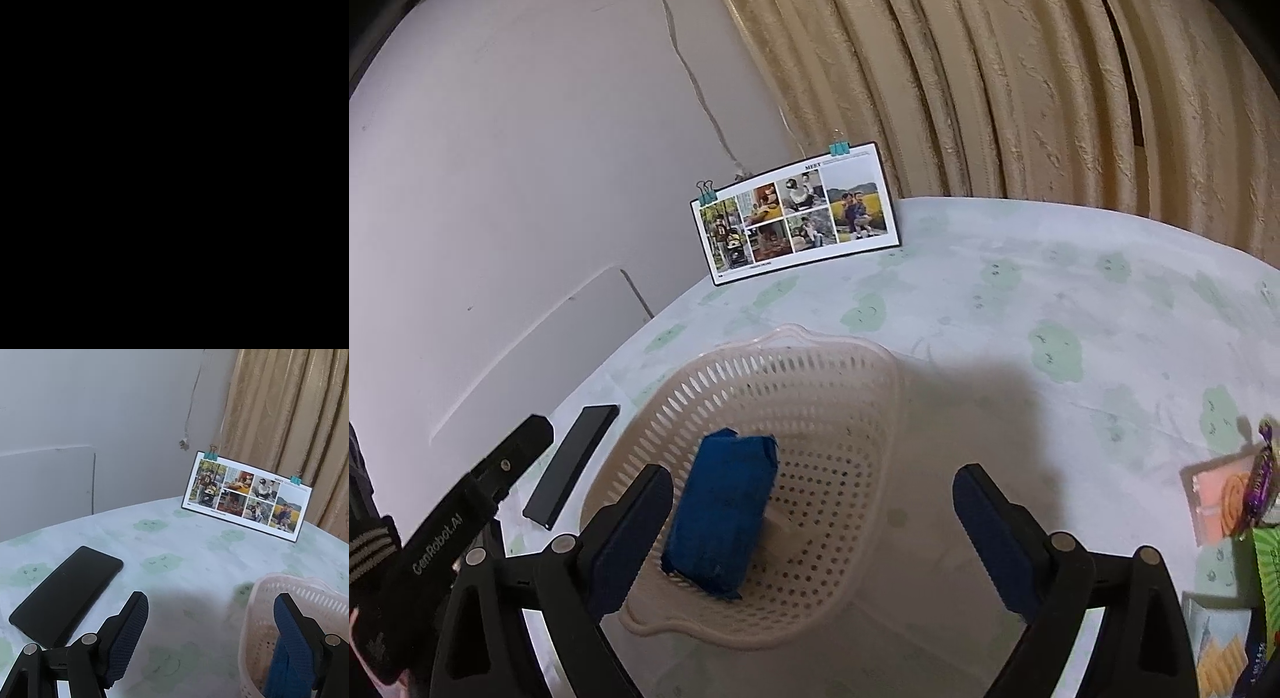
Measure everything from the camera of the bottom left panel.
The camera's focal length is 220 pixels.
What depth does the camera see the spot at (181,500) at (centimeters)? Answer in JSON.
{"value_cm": 57.1}

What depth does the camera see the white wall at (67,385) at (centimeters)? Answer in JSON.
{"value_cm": 59.2}

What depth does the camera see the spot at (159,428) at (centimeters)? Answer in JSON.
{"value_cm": 95.9}

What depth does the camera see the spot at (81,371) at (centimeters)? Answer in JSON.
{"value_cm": 59.7}

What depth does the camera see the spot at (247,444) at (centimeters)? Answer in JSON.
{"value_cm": 110.1}

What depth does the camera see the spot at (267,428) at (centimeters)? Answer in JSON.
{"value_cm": 96.7}

